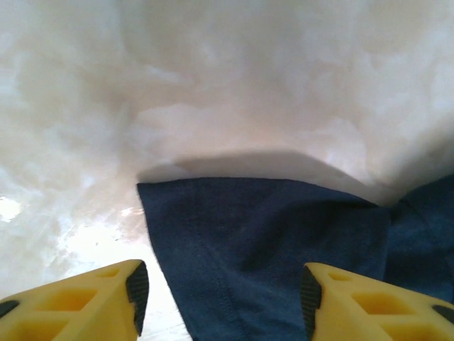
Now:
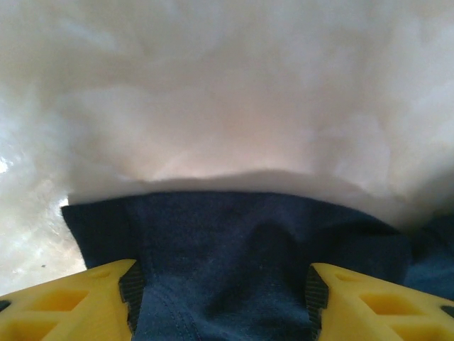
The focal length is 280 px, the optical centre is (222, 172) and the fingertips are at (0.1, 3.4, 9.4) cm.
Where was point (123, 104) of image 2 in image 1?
[180, 116]
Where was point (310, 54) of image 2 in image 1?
[300, 79]
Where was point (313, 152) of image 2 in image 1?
[309, 146]
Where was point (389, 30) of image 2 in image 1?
[351, 62]
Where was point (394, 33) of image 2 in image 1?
[355, 63]
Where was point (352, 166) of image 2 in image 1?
[339, 157]
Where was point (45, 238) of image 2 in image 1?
[120, 216]
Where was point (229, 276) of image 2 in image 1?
[257, 242]
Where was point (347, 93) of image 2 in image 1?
[328, 104]
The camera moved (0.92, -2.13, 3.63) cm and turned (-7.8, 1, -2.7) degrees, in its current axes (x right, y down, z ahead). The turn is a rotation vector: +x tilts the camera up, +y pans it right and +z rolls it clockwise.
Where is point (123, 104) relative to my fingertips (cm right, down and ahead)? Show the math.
In image 1: (180, 116)
Lens distortion: small
With the camera's turn undone = (180, 116) rotated by (7.8, -1, 2.7) degrees = (177, 73)
Parallax in x = 177 - 123 = 54 px
Pixels from centre = 177 - 222 = -45 px
Depth = (focal length * move right - pixels from centre * move ahead) / parallax = (280 * 0.92 - (-45) * 3.63) / 54 = (257.6 - (-163.35)) / 54 = 420.95 / 54 = 7.8 cm
Right of the camera = (x - centre x) * depth / focal length = (123 - 222) * 7.8 / 280 = -2.8 cm
Down from the camera = (y - centre y) * depth / focal length = (104 - 172) * 7.8 / 280 = -1.9 cm
Offset = (right, down, depth) - fingertips = (-2.8, -1.9, 7.8) - (0.1, 3.4, 9.4) = (-2.9, -5.3, -1.6) cm
Would closing now pinch that exact spot? no
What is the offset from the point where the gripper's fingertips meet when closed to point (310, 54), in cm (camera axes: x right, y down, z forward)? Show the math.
In image 1: (300, 79)
Lens distortion: small
With the camera's turn undone = (300, 79) rotated by (7.8, -1, 2.7) degrees = (304, 39)
Parallax in y = 39 - 54 = -15 px
Pixels from centre = 39 - 172 = -133 px
Depth = (focal length * move down - pixels from centre * move ahead) / parallax = (280 * (-2.13) - (-133) * 3.63) / (-15) = (-596.4 - (-482.79)) / (-15) = -113.61 / (-15) = 7.6 cm
Right of the camera = (x - centre x) * depth / focal length = (310 - 222) * 7.6 / 280 = 2.4 cm
Down from the camera = (y - centre y) * depth / focal length = (54 - 172) * 7.6 / 280 = -3.2 cm
Offset = (right, down, depth) - fingertips = (2.4, -3.2, 7.6) - (0.1, 3.4, 9.4) = (2.3, -6.6, -1.8) cm
Would closing now pinch that exact spot? no
